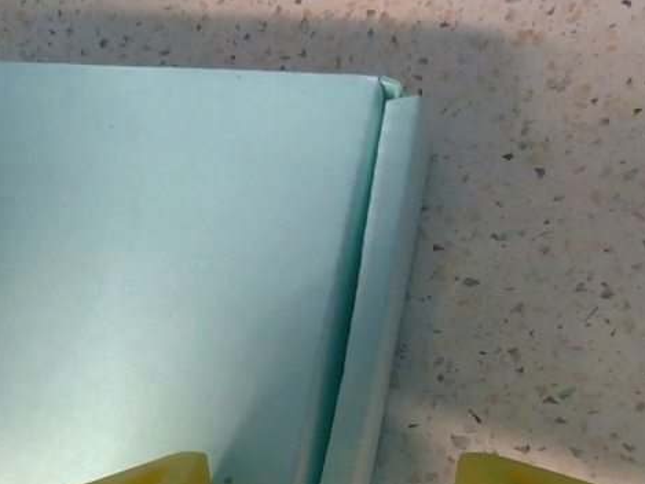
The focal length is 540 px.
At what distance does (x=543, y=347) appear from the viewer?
0.126 meters

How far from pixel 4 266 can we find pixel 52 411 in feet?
0.112

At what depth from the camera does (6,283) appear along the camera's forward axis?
11.5 centimetres

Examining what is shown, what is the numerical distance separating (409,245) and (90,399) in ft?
0.240

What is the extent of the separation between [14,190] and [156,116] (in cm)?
3.7

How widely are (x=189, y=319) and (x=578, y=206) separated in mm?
93

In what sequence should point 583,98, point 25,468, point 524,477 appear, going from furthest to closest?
point 583,98 → point 25,468 → point 524,477

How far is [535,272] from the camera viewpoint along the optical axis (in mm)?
128

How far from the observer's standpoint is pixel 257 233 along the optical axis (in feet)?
0.330

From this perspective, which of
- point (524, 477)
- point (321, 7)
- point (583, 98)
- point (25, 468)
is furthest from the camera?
point (321, 7)

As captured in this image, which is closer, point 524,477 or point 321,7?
point 524,477

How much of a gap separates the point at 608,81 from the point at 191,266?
10.5cm

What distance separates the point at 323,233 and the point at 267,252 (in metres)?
0.011

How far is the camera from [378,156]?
100mm

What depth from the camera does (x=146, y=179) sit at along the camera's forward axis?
0.362 ft

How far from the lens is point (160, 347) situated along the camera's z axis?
0.331 feet

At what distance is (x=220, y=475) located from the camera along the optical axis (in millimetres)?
93

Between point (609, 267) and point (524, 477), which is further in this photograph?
point (609, 267)

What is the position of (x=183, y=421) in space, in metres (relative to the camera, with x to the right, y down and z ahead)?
(-0.025, 0.033, 0.097)

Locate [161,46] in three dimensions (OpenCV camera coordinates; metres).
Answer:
(-0.050, -0.061, 0.171)

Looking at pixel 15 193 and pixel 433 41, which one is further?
pixel 433 41

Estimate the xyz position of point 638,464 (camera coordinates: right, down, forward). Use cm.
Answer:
(7.1, 5.0, 11.6)

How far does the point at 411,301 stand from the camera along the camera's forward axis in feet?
0.449
